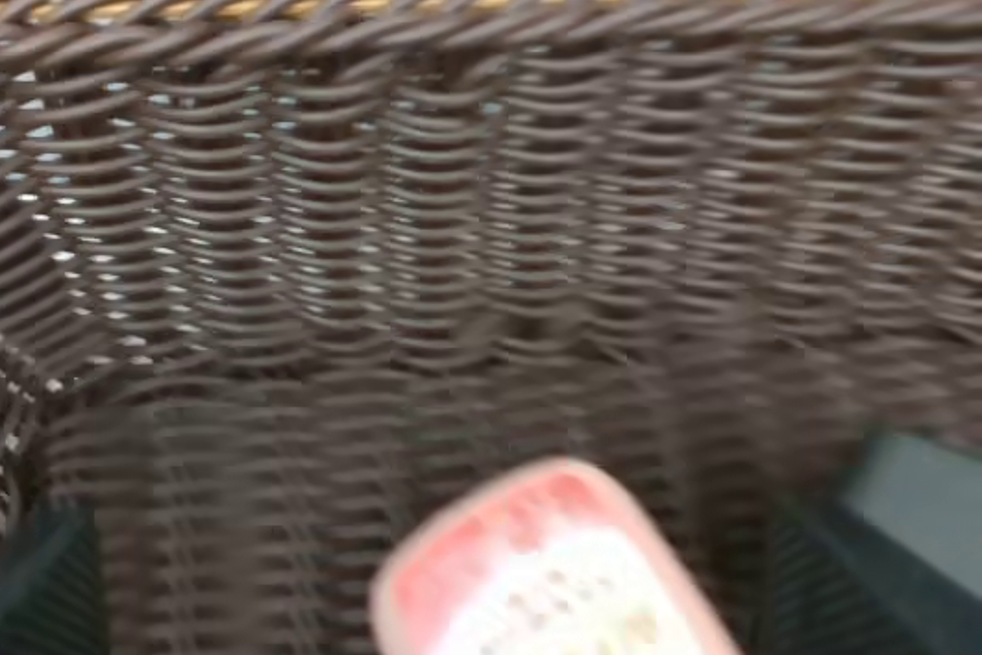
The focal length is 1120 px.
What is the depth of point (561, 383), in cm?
25.3
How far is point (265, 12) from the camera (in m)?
0.180
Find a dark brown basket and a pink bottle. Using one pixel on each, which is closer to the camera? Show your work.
Dark brown basket: at (245, 263), depth ≈ 22.7 cm
Pink bottle: at (540, 593), depth ≈ 19.1 cm
Comparison: 19.1 < 22.7
Closer to the camera: pink bottle
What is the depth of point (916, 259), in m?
0.246
